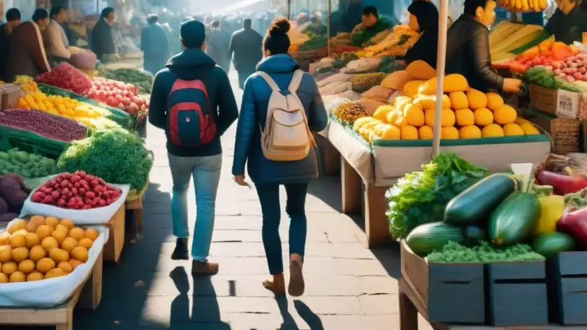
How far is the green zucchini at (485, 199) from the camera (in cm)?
370.9
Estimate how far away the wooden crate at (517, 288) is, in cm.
336.7
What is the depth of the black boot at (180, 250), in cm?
600.0
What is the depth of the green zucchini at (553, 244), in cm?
347.9
